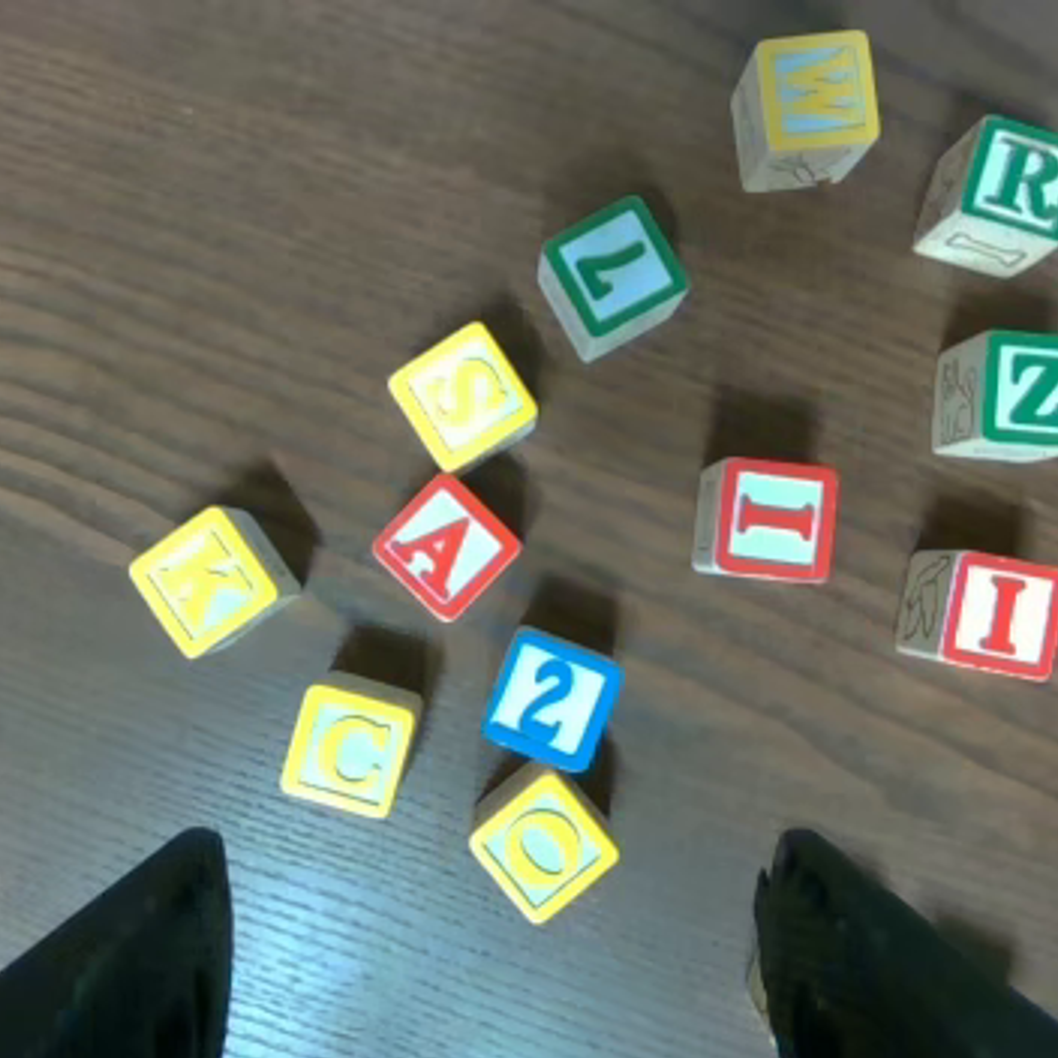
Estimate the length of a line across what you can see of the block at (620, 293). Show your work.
Real size ≈ 3.3 cm
Opposite edges: (580, 222), (642, 332)
Size in pixels = sqrt((642 - 580)^2 + (332 - 222)^2) = 126 px
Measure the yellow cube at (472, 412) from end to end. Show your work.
Real size ≈ 3.1 cm
Opposite edges: (433, 351), (496, 450)
Size in pixels = sqrt((496 - 433)^2 + (450 - 351)^2) = 117 px
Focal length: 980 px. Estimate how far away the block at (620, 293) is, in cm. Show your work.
Distance from the camera = focal length * real size / size in pixels = 980 * 3.3 / 126 = 25.7 cm
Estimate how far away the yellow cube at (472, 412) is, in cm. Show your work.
Distance from the camera = focal length * real size / size in pixels = 980 * 3.1 / 117 = 26.0 cm
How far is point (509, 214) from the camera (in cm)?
28.8
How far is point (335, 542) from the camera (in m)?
0.286
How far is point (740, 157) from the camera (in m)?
0.285
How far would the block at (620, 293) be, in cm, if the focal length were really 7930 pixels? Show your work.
Distance from the camera = focal length * real size / size in pixels = 7930 * 3.3 / 126 = 207.7 cm
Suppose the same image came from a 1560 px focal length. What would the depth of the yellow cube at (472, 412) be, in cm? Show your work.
Distance from the camera = focal length * real size / size in pixels = 1560 * 3.1 / 117 = 41.3 cm
